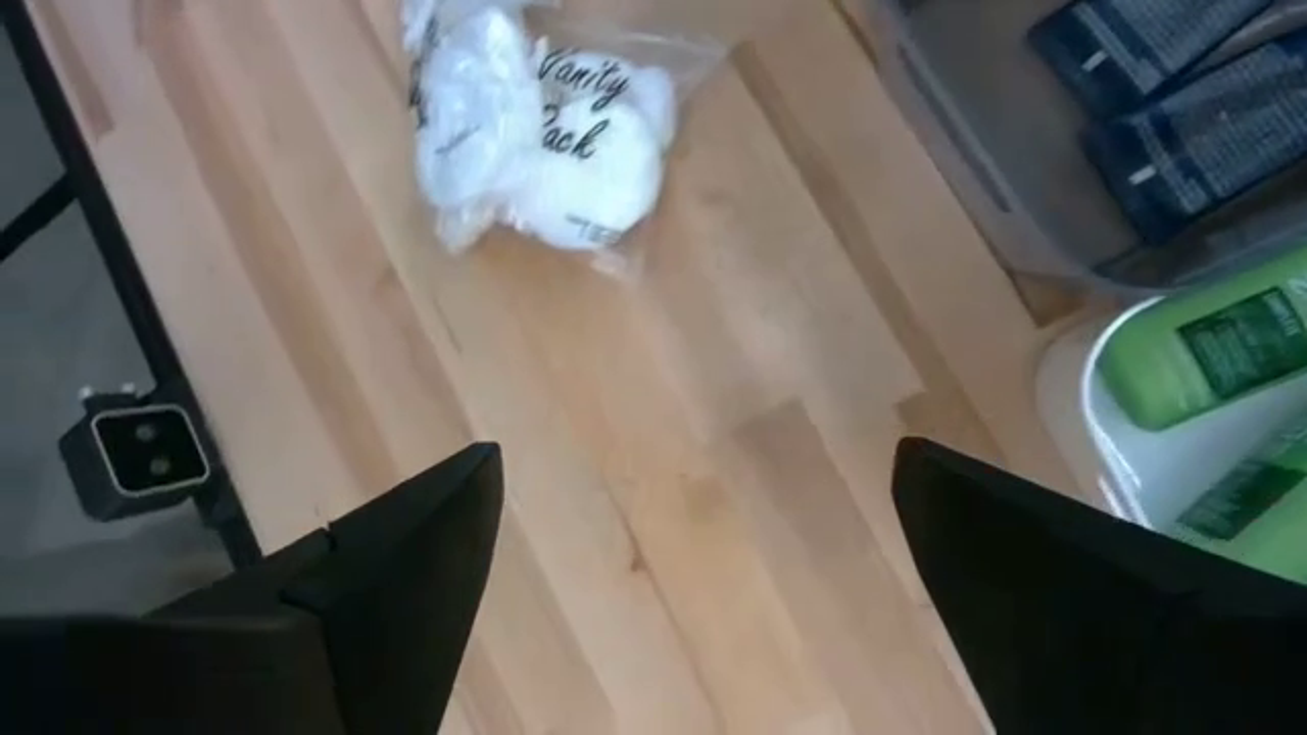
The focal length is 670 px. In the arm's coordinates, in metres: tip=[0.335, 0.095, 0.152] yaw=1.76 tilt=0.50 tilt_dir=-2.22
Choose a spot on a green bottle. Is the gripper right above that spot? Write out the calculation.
Green bottle: at (1205, 348)
Where the gripper would land: (818, 413)
Error right in the picture ≈ 0.117 m
Error up in the picture ≈ 0.024 m
Picture right, in the arm's axes = (cos(yaw), sin(yaw)) = (cos(1.76), sin(1.76)) = (-0.188, 0.982)
Picture up, in the arm's axes = (-sin(yaw), cos(yaw)) = (-0.982, -0.188)
Move = error right × picture right + error up × picture up = 0.117 × (-0.188, 0.982) + 0.024 × (-0.982, -0.188) = (-0.046, 0.110) m
Goal = tip + move = (0.335, 0.095) + (-0.046, 0.110) = (0.289, 0.205) m
Distance to move = √((-0.046)² + 0.110²) = 0.119 m
Lined up (within 0.02 m)? 0.119 ≥ 0.02, so no
